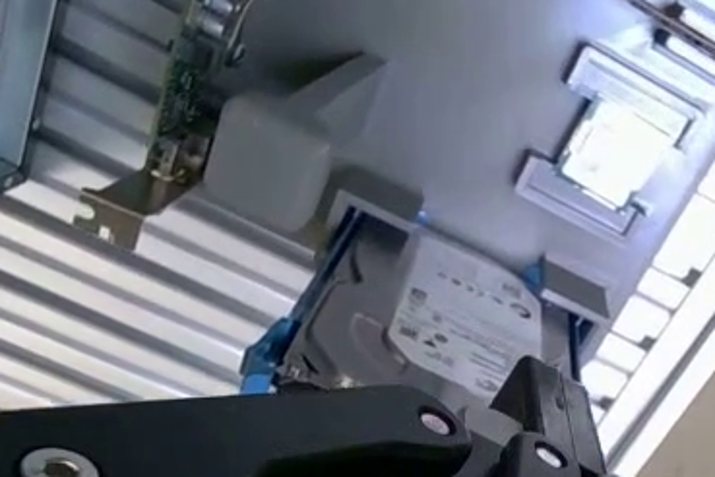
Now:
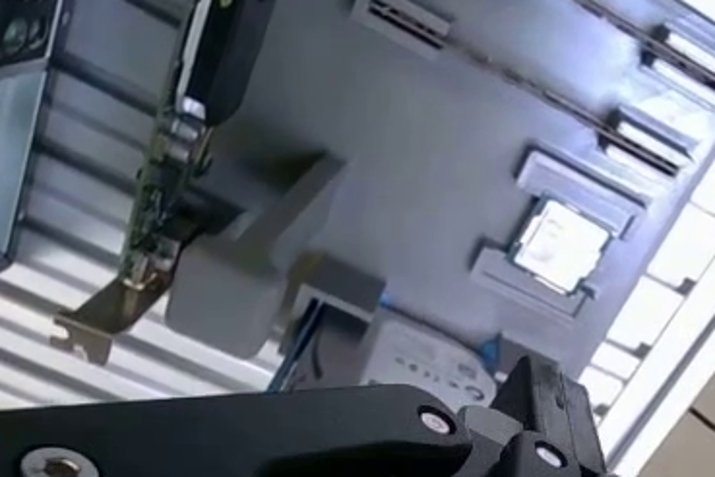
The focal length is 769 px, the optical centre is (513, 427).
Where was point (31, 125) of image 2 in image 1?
[48, 21]
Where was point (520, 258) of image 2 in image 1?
[568, 169]
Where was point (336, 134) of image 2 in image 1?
[375, 33]
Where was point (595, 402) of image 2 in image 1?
[640, 335]
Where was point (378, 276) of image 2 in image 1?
[416, 191]
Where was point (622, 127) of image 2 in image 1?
[686, 14]
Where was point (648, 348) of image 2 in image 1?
[698, 274]
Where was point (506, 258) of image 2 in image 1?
[553, 169]
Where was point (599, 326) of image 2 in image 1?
[647, 250]
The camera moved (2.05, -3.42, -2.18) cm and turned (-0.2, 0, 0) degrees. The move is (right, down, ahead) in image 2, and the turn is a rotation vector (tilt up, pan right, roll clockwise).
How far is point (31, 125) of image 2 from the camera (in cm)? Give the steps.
Match in image 1: (48, 21)
Lens distortion: small
Without the rotation = (48, 21) rotated by (0.2, 0, 0) degrees = (47, 18)
Disparity in y = 18 - 125 = -107 px
Pixels from centre = 18 - 427 = -409 px
Depth = (focal length * move down - pixels from centre * move ahead) / disparity = (769 * (-3.42) - (-409) * (-2.18)) / (-107) = (-2629.98 - 891.62) / (-107) = -3521.6 / (-107) = 32.9 cm
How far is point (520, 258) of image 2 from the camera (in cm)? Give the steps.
Match in image 1: (568, 169)
Lens distortion: small
Without the rotation = (568, 169) rotated by (0.2, 0, 0) degrees = (568, 166)
Disparity in y = 166 - 258 = -92 px
Pixels from centre = 166 - 427 = -261 px
Depth = (focal length * move down - pixels from centre * move ahead) / disparity = (769 * (-3.42) - (-261) * (-2.18)) / (-92) = (-2629.98 - 568.98) / (-92) = -3198.96 / (-92) = 34.8 cm
